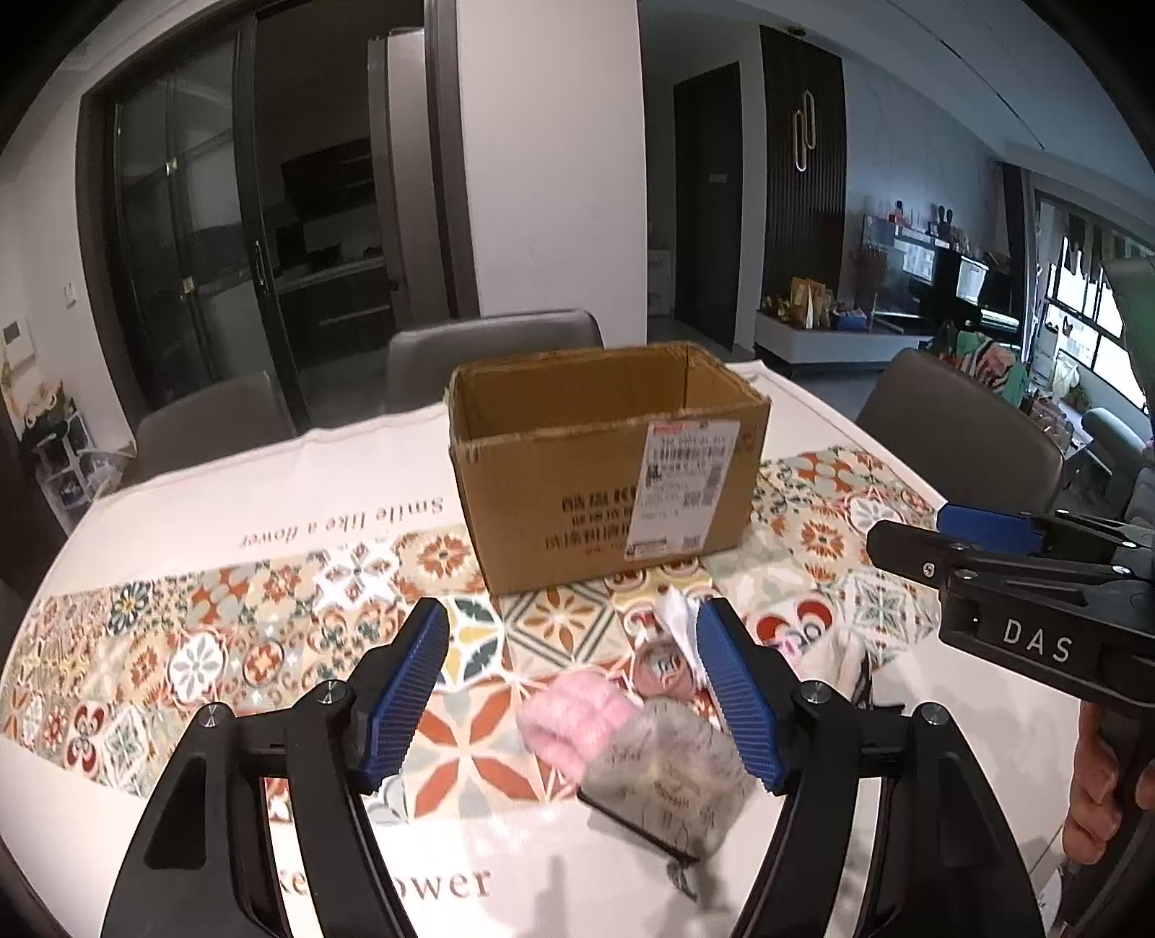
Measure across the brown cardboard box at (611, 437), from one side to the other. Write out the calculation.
Real span ≈ 20.5 cm
Opposite edges: (597, 349), (633, 568)
Apparent span = √((633 − 597)² + (568 − 349)²) = 222 px
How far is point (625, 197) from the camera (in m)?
1.229
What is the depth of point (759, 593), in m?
0.354
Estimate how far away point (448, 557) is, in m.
0.408
